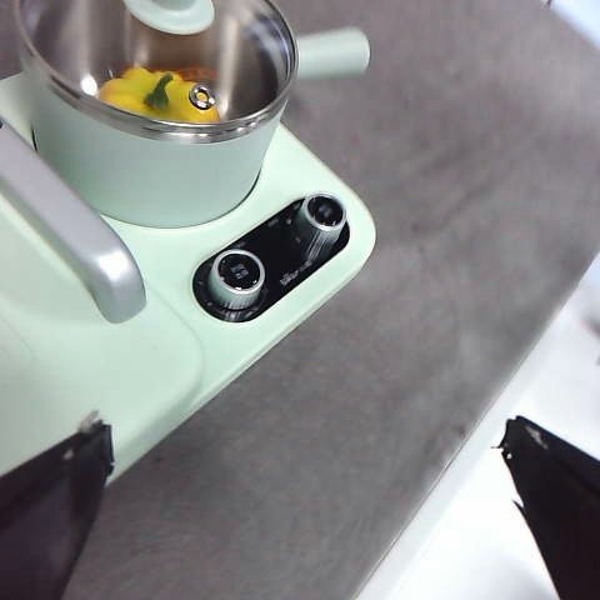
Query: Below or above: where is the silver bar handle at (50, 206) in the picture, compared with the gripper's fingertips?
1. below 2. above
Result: 2.
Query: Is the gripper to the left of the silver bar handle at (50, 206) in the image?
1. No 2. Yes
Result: 1.
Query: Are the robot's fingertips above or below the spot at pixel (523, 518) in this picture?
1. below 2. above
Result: 2.
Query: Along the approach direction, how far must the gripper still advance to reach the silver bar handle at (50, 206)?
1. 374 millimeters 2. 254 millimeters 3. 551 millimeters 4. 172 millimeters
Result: 4.
